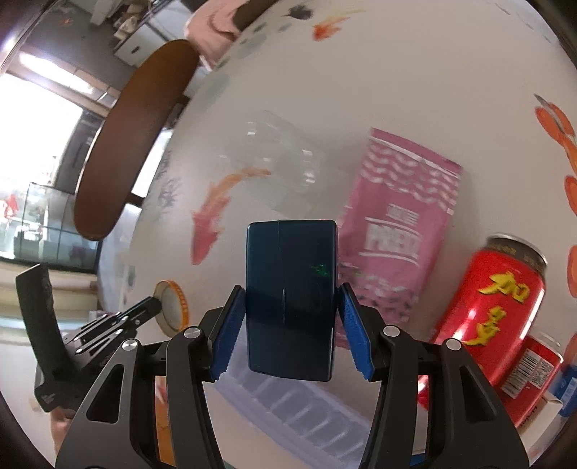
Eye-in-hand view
Query: The spot at pixel (346, 185) or the spot at pixel (142, 295), farther from camera? Answer in JSON.
Result: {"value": "spot at pixel (142, 295)"}
Query: The spot at pixel (125, 135) or the spot at pixel (263, 415), farther from camera? Answer in JSON.
Result: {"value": "spot at pixel (125, 135)"}
Query: The spot at pixel (208, 101) or the spot at pixel (372, 227), farther from camera? Answer in JSON.
Result: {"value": "spot at pixel (208, 101)"}
Query: I want to know how far the spot at pixel (410, 123) is from the camera. Give it in cm. Round it. Answer in JSON.
Result: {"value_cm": 16}
Query: How far off is the spot at pixel (125, 135) from the spot at pixel (372, 227)? Give it in cm. Round it. Answer in JSON.
Result: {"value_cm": 48}
